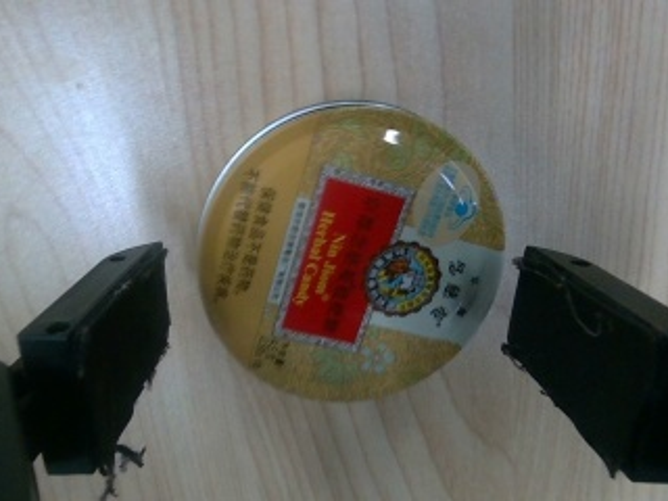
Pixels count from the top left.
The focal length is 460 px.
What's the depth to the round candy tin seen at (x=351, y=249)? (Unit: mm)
102 millimetres
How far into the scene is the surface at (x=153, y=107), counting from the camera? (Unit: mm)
106 millimetres
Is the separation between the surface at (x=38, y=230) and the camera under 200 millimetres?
yes
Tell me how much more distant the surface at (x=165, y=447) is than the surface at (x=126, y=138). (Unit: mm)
30 millimetres
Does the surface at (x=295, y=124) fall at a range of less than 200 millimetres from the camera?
yes
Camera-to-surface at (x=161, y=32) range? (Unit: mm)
102 millimetres
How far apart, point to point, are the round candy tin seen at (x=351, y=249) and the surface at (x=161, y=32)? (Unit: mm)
67 millimetres
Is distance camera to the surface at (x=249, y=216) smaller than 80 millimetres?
no
